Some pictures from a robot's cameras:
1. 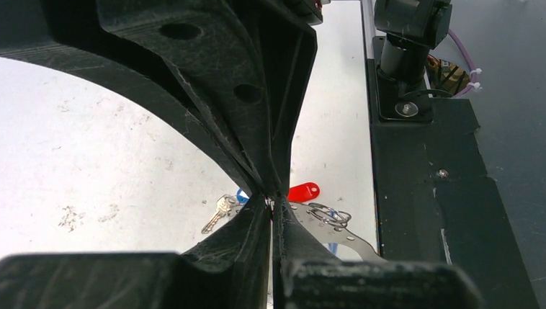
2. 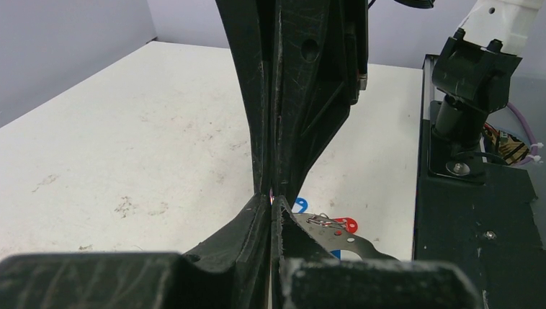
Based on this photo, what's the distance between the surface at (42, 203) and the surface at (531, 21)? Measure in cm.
63.6
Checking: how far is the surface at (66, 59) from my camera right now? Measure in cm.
70.1
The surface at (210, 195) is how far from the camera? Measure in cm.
41.1
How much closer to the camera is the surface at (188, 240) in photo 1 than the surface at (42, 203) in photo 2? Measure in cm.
8.1
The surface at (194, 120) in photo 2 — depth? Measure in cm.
55.1
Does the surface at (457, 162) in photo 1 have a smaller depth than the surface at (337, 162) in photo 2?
yep
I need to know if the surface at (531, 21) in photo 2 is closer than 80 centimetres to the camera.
yep
